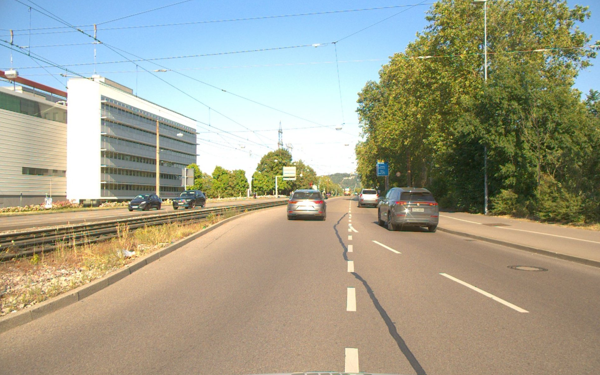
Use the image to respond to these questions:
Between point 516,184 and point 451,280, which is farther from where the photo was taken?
point 516,184

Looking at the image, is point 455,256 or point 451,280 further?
point 455,256

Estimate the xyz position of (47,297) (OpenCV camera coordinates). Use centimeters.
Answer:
(-314, 130, 637)

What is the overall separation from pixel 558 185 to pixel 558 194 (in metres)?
0.48

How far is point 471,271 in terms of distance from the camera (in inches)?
385

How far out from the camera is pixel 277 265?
32.8 ft

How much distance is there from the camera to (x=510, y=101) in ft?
81.1

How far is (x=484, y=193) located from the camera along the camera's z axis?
30722mm

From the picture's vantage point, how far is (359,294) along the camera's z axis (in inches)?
293

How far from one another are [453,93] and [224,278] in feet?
101

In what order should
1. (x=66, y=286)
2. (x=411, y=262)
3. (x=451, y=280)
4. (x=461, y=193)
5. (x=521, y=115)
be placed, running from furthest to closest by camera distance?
(x=461, y=193) > (x=521, y=115) > (x=411, y=262) > (x=451, y=280) > (x=66, y=286)

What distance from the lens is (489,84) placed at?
92.9ft

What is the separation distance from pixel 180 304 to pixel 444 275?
15.9ft

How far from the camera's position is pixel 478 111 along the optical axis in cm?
2863

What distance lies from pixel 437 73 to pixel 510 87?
27.1 ft

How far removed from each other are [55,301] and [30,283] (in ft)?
5.23

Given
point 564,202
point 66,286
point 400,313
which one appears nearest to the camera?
point 400,313

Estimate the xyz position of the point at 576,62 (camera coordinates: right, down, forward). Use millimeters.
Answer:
(16608, -7148, 30358)

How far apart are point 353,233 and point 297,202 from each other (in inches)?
242

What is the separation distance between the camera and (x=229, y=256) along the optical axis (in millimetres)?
11198

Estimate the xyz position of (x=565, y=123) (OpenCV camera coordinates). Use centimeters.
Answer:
(1329, -308, 2536)

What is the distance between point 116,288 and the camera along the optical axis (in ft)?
24.9

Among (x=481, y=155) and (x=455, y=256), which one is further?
(x=481, y=155)
